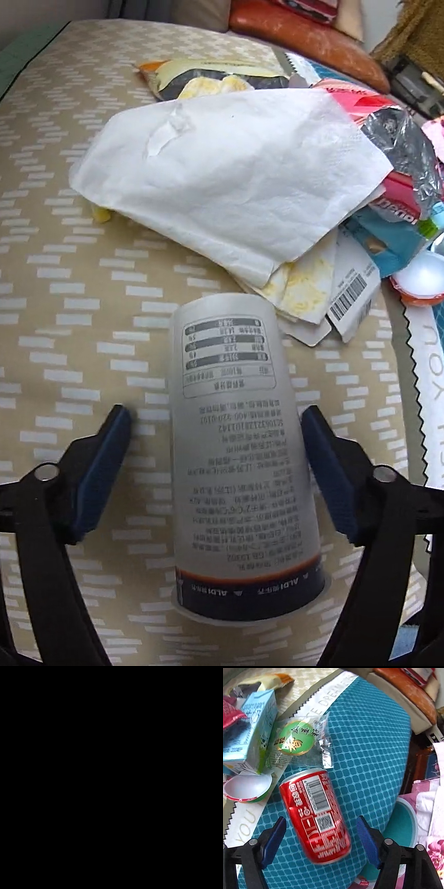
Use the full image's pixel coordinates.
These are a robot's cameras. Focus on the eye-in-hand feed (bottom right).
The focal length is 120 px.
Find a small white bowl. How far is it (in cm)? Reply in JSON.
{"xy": [247, 788], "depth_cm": 12.5}
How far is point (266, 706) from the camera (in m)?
0.11
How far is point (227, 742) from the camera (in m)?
0.09
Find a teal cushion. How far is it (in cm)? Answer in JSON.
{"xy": [362, 744], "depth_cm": 18.4}
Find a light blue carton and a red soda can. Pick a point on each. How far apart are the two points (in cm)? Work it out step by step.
Light blue carton: pixel (249, 732), depth ≈ 9.9 cm
Red soda can: pixel (317, 816), depth ≈ 10.8 cm
Difference across the image ≈ 11.0 cm
Depth difference = 10.8 − 9.9 = 0.9 cm
Total distance = √(difference across the image² + depth difference²) = √(11.0² + 0.9²) = 11.0 cm
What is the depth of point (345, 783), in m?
0.17
